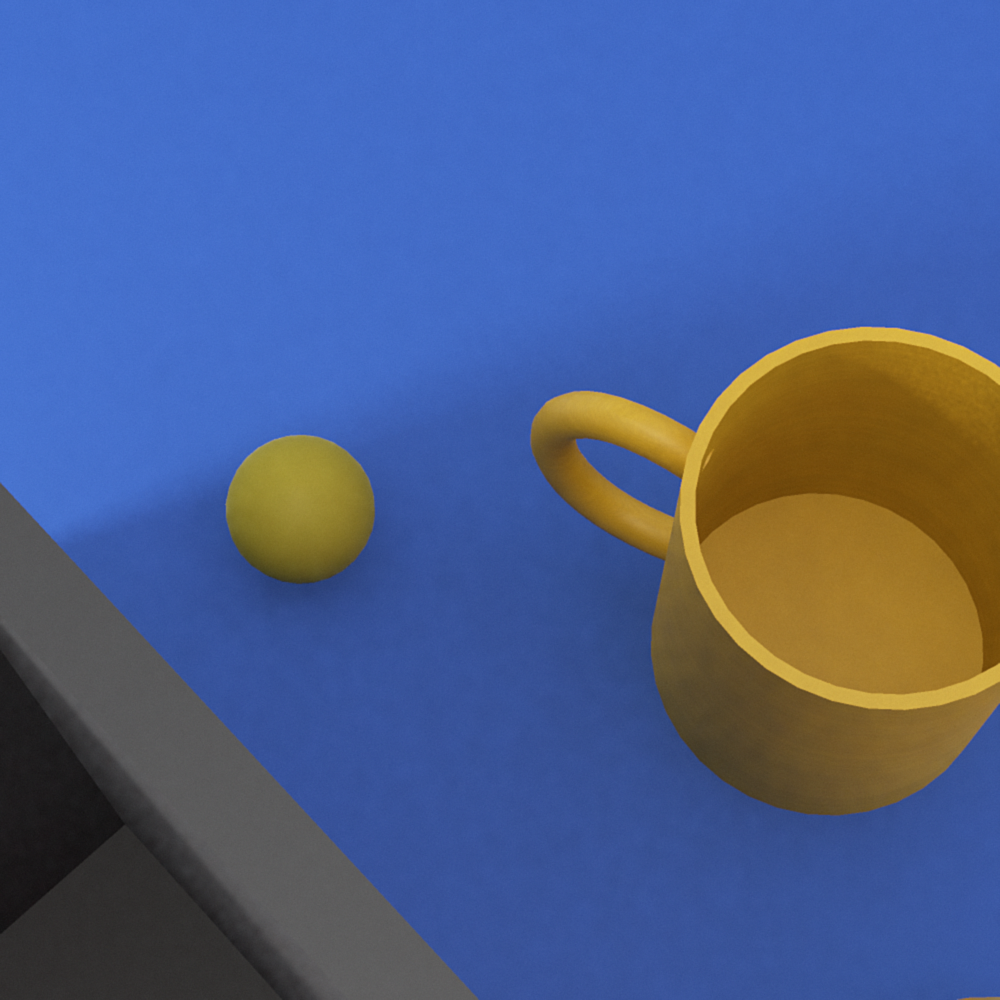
The ball @ (300, 509) is at a depth of 51.5 centimetres.
Judging by eye, the mug @ (816, 561) is 54.2 centimetres from the camera.
The camera's distance to pixel (614, 424) comes out to 47.2 centimetres.
From where the picture was taken, pixel (171, 119) is about 58.7 centimetres away.
Looking through the camera, pixel (661, 976) is about 51.2 centimetres away.
Comparing pixel (119, 654) with pixel (740, 551), the object at greater depth is pixel (740, 551).
The camera is separated from pixel (860, 102) by 58.9 centimetres.
